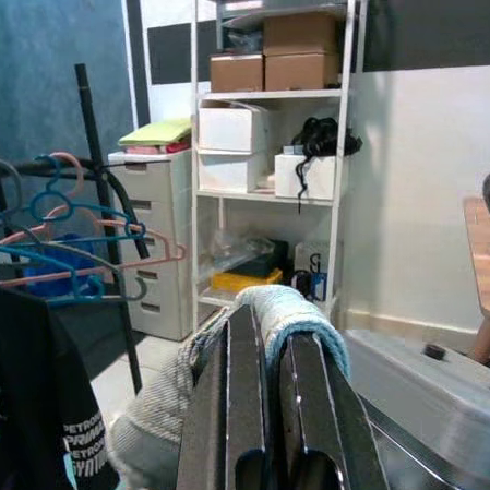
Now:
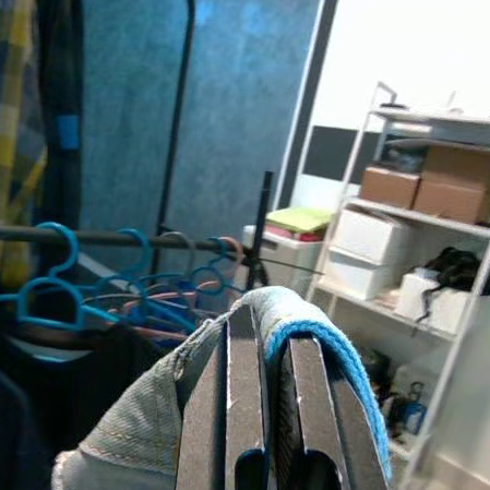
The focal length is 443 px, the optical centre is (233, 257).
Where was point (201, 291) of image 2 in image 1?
[52, 221]
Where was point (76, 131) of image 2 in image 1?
out of view
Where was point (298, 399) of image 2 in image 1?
on the gripper
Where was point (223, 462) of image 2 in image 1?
on the gripper
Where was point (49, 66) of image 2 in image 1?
out of view
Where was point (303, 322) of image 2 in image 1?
on the gripper
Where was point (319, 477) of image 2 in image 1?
on the gripper
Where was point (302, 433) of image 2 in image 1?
on the gripper
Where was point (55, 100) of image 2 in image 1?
out of view
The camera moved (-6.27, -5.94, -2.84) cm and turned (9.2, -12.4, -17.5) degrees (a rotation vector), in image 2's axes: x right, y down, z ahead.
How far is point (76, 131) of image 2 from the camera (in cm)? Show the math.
In image 1: out of view, so can't triangulate
Estimated depth ≈ 63.2 cm
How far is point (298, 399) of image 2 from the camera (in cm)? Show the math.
In image 1: it moves with the camera, so can't triangulate
Estimated depth ≈ 7.3 cm
